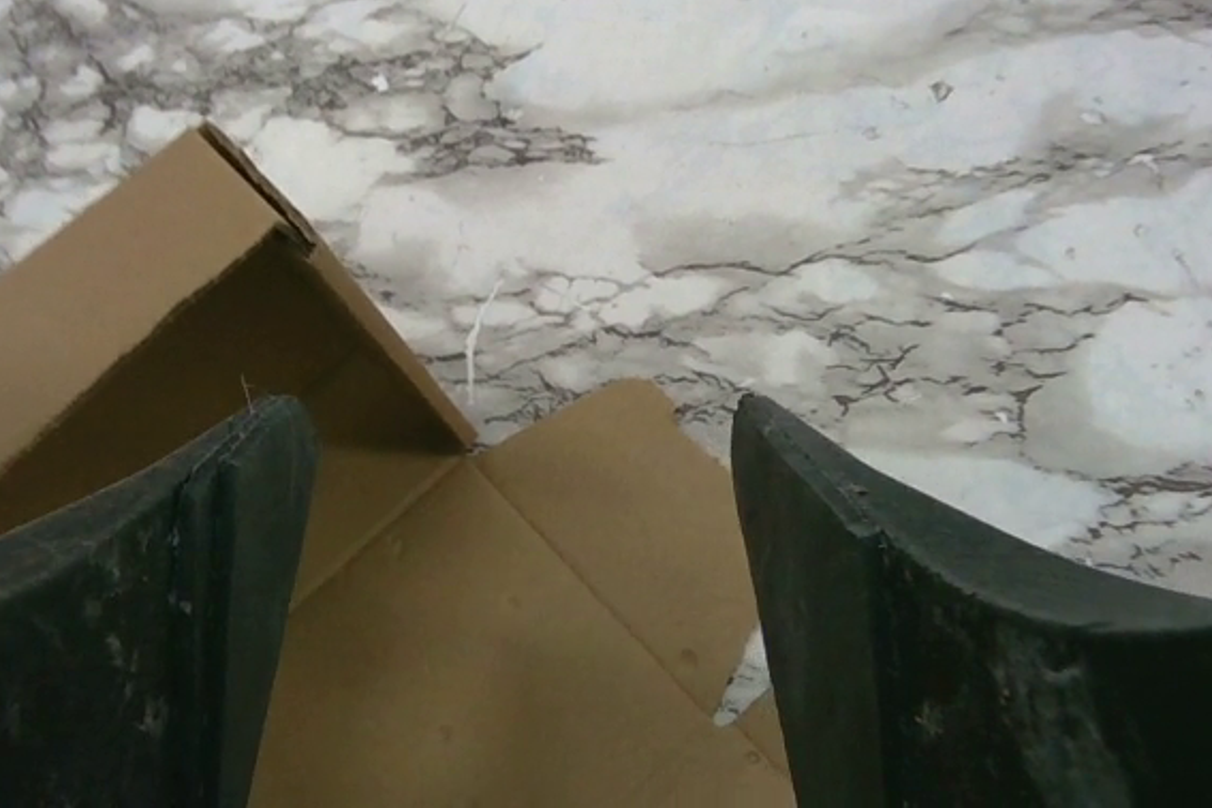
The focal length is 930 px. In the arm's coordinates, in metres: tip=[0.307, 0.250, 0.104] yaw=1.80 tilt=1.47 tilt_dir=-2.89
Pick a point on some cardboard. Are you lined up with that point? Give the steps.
Cardboard: pixel (522, 620)
Spot straight below the gripper: (616, 584)
Gap right in the picture ≈ -0.023 m
Gap up in the picture ≈ -0.007 m
Picture right, in the arm's axes = (cos(yaw), sin(yaw)) = (cos(1.80), sin(1.80)) = (-0.227, 0.974)
Picture up, in the arm's axes = (-sin(yaw), cos(yaw)) = (-0.974, -0.227)
Move = gap right × picture right + gap up × picture up = -0.023 × (-0.227, 0.974) + (-0.007) × (-0.974, -0.227) = (0.012, -0.021) m
Goal = tip + move = (0.307, 0.250) + (0.012, -0.021) = (0.319, 0.229) m
Length of the move = √(0.012² + (-0.021)²) = 0.024 m
Lined up (within 0.02 m)? 0.024 ≥ 0.02, so no
